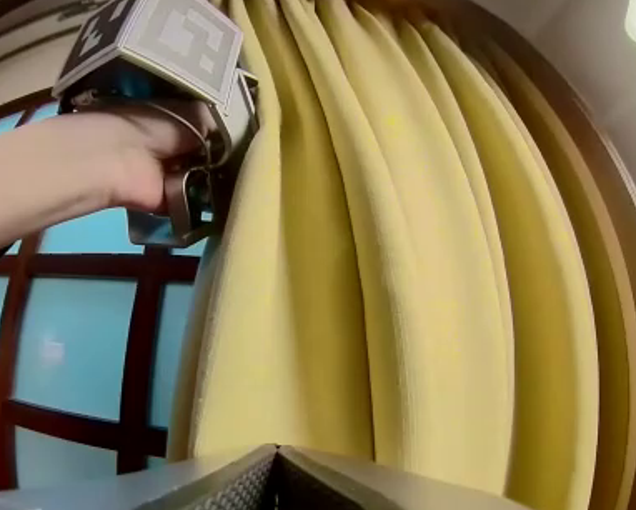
The spot at pixel x=127, y=262 sits deeper in the scene than the spot at pixel x=137, y=427, by 8.7cm.
The depth of the spot at pixel x=147, y=190 is 14.8cm.
In this image, the depth of the spot at pixel x=159, y=229 is roughly 17.6cm.
The 3D distance between the spot at pixel x=90, y=355 and the spot at pixel x=137, y=335 comes to 7.7cm.
From the viewpoint of this photo, the spot at pixel x=137, y=335 is 28.0cm away.
The depth of the spot at pixel x=42, y=277 is 26.2cm.
The spot at pixel x=90, y=355 is at a depth of 24.2cm.
